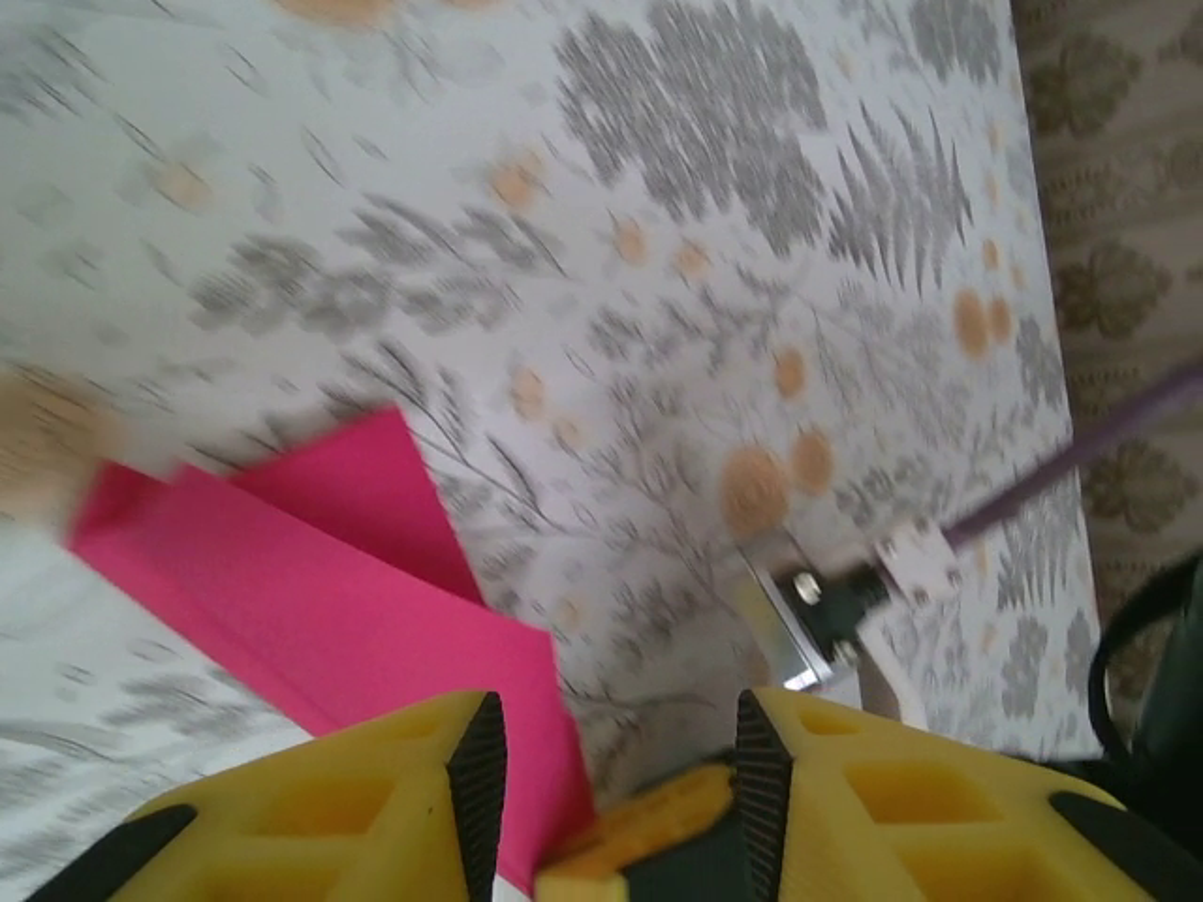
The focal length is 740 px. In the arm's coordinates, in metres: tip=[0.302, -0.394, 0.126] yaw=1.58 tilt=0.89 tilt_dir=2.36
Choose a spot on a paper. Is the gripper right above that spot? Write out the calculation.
Paper: pixel (322, 602)
Spot straight below the gripper: (335, 643)
Offset right in the image ≈ -0.003 m
Offset up in the image ≈ 0.009 m
Image right, in the arm's axes = (cos(yaw), sin(yaw)) = (cos(1.58), sin(1.58)) = (-0.009, 1.000)
Image up, in the arm's axes = (-sin(yaw), cos(yaw)) = (-1.000, -0.009)
Move = offset right × image right + offset up × image up = -0.003 × (-0.009, 1.000) + 0.009 × (-1.000, -0.009) = (-0.009, -0.003) m
New position = tip + move = (0.302, -0.394) + (-0.009, -0.003) = (0.293, -0.397) m
Length of the move = √((-0.009)² + (-0.003)²) = 0.009 m
Lined up (within 0.02 m)? 0.009 < 0.02, so yes
